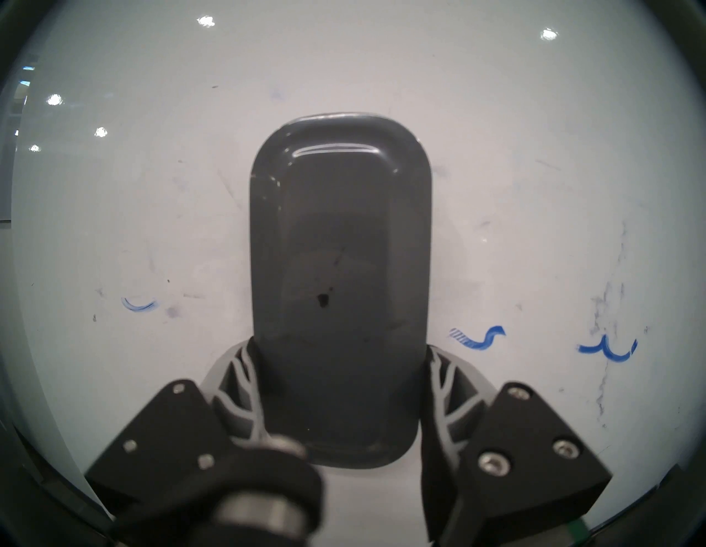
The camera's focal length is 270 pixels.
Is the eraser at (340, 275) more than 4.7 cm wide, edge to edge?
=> yes
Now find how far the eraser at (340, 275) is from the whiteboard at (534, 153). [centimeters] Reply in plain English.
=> Straight-line distance, the whiteboard at (534, 153) to the eraser at (340, 275): 8.6 cm.
